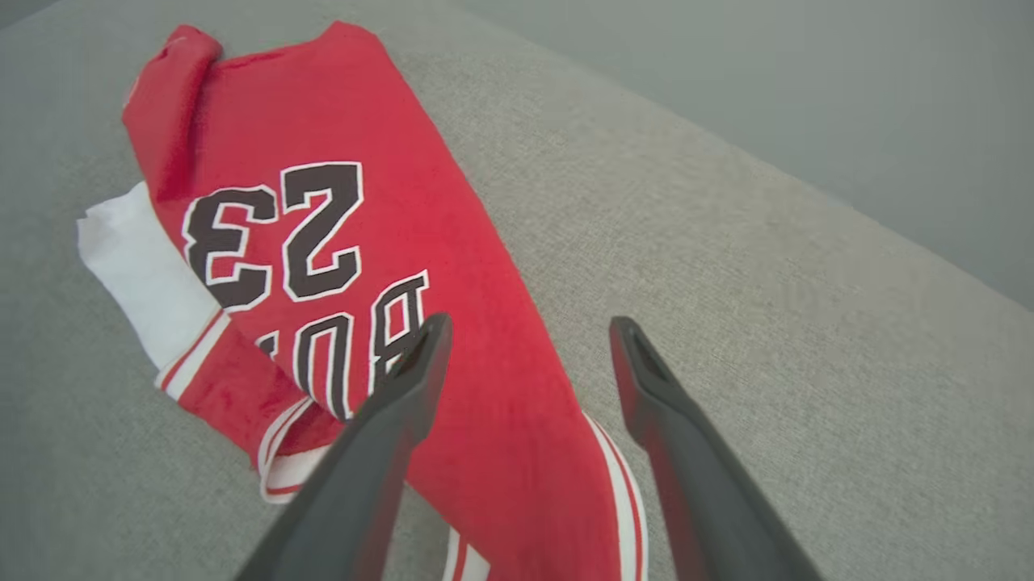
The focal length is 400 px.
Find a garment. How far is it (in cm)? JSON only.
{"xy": [324, 106], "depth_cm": 24.6}
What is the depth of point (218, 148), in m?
0.23
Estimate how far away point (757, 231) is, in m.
0.26
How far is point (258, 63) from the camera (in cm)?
27.0
